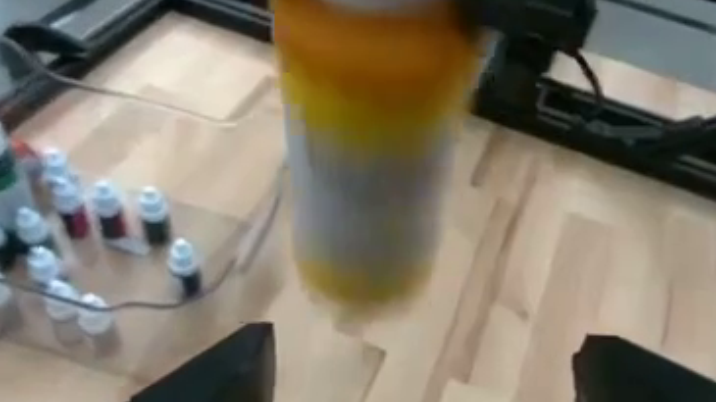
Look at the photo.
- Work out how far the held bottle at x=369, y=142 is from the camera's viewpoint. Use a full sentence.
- The image puts the held bottle at x=369, y=142 at a depth of 98 millimeters.
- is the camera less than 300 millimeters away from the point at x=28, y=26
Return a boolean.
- false
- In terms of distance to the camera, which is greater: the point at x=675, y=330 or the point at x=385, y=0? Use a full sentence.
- Of the point at x=675, y=330 and the point at x=385, y=0, the more remote from the camera is the point at x=675, y=330.
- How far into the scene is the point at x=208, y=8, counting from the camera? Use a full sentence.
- From the lens, the point at x=208, y=8 is about 671 millimeters away.
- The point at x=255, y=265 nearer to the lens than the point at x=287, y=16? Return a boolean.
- false
